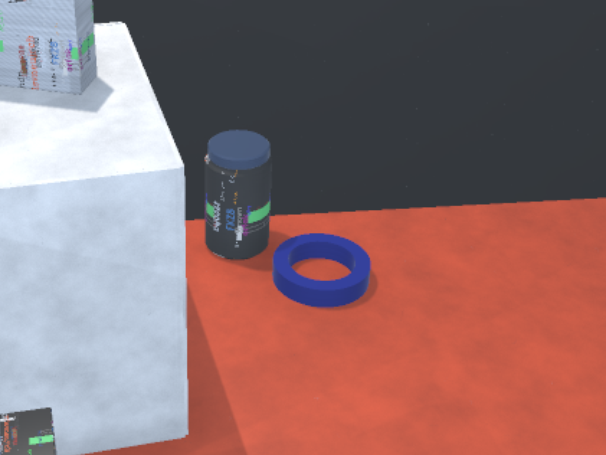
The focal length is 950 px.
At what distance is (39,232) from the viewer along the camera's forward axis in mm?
710

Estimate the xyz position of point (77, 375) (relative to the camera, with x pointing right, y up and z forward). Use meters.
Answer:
(-0.193, -0.127, 0.798)

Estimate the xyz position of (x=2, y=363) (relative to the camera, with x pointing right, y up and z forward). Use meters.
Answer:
(-0.250, -0.114, 0.767)

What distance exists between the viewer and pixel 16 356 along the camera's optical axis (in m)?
0.767

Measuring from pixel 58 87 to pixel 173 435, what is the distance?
0.336 meters

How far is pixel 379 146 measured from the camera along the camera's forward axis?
5.219ft

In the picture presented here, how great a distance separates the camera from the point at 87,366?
796mm

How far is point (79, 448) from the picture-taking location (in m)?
0.846

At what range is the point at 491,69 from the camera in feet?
5.085

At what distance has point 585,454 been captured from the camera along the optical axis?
0.901 m

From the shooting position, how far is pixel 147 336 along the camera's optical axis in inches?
31.42

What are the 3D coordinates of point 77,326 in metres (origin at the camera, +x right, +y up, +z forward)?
(-0.187, -0.082, 0.769)

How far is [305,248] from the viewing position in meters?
1.118
